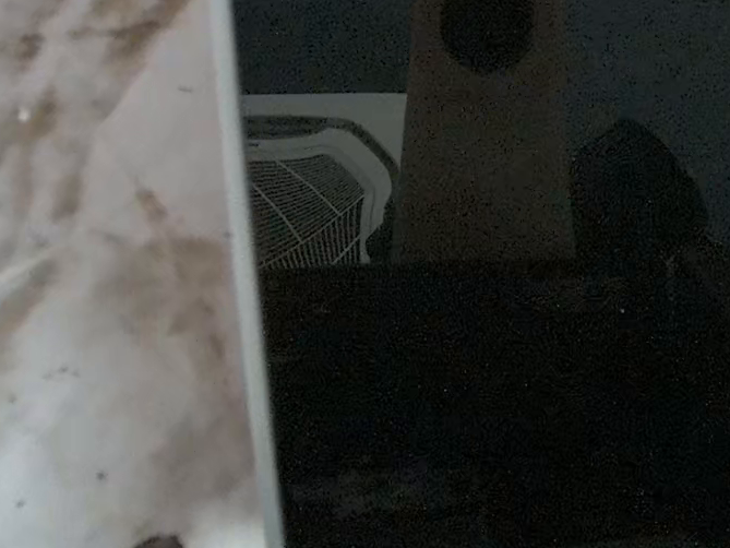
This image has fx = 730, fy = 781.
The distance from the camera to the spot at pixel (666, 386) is 96 millimetres.
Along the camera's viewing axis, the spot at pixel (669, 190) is 87 millimetres out.
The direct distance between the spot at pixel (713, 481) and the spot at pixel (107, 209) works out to 89 millimetres.
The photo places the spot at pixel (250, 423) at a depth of 109 millimetres.
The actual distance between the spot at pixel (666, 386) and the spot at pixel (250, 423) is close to 56 millimetres.
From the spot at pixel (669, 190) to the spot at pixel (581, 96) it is 16 millimetres.
